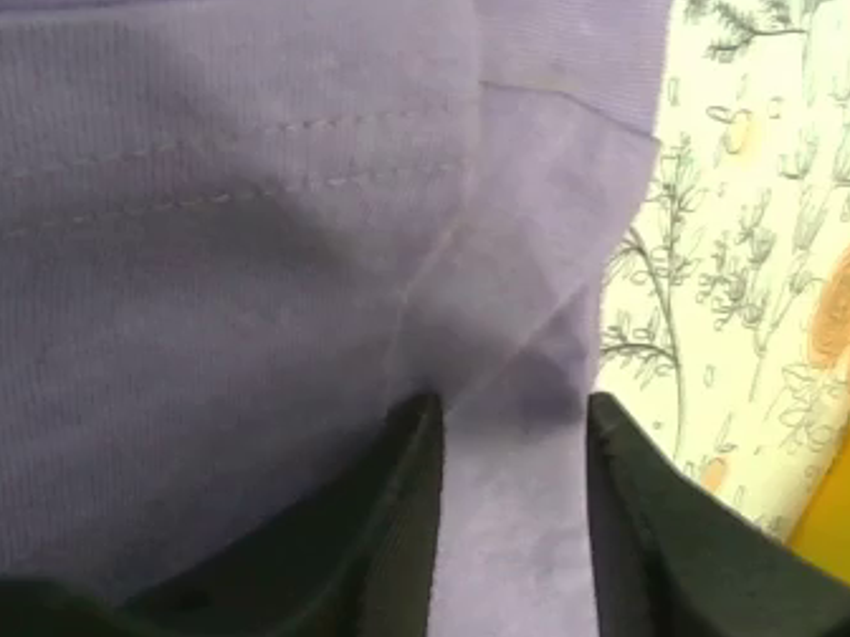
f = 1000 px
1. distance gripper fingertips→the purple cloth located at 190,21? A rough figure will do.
8 centimeters.
